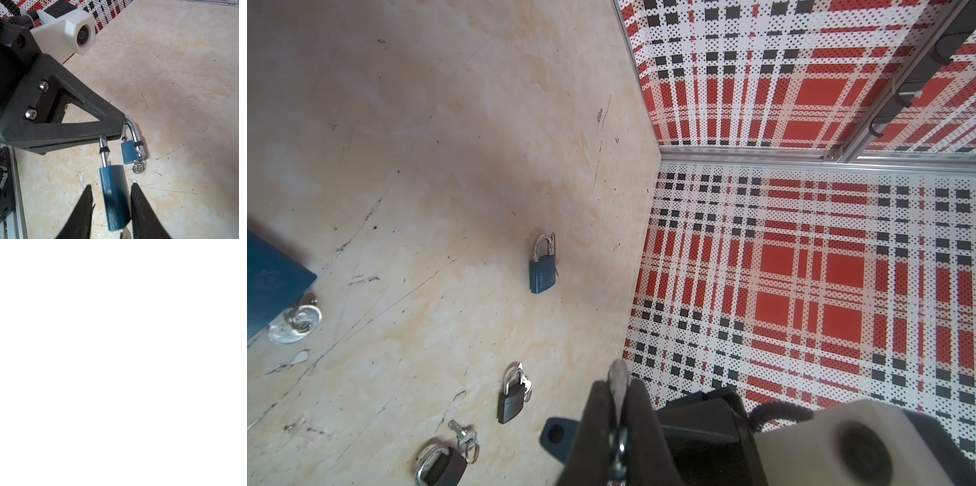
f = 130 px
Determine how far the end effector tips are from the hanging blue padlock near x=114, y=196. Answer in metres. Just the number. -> 0.015
